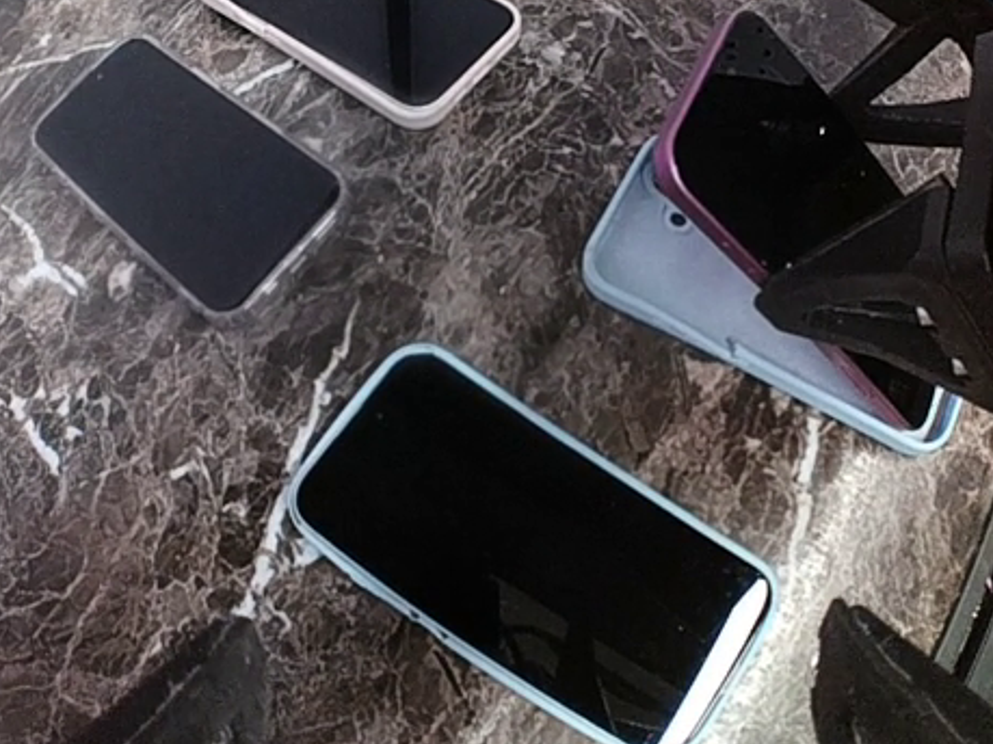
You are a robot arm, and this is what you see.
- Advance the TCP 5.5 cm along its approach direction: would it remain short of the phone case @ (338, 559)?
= Yes
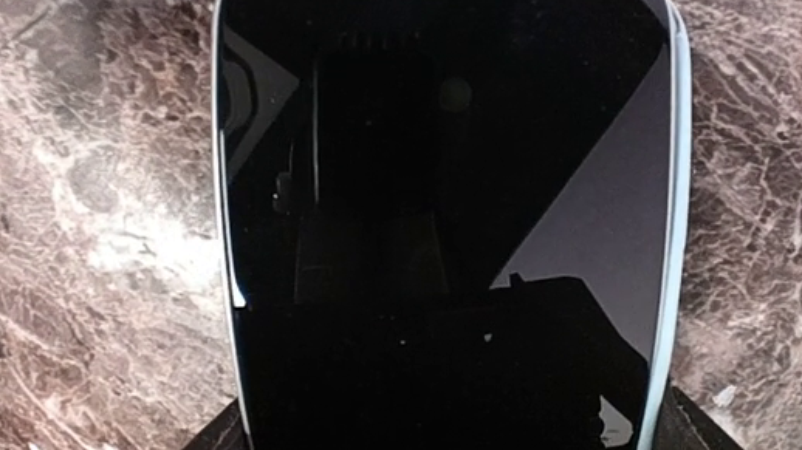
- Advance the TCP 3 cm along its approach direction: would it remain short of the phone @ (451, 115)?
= No
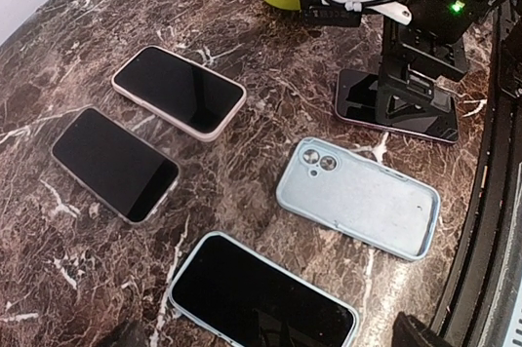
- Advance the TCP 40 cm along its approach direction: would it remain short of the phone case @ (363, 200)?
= No
